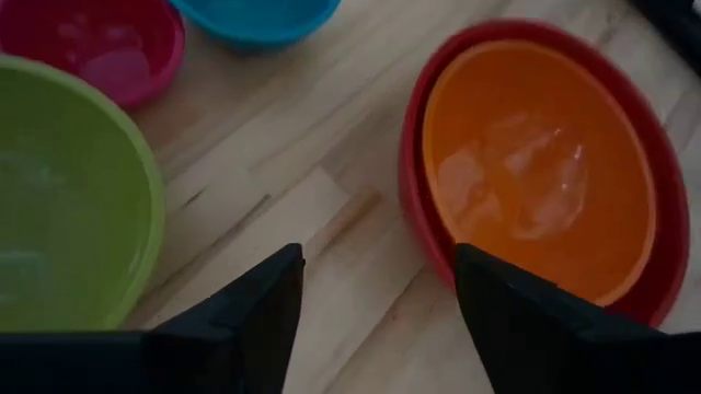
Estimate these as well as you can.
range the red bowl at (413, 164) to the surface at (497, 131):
13.1 cm.
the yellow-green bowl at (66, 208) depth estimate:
25.1 cm.
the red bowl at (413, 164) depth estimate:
24.8 cm.
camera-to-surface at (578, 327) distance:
6.0 cm.
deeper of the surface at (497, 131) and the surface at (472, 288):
The surface at (497, 131).
